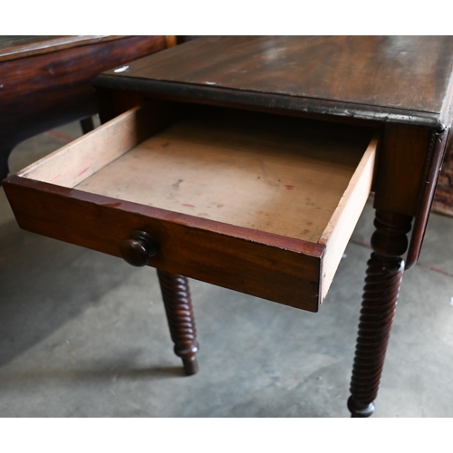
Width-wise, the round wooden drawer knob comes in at 44 mm.
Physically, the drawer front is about 381 mm in length.
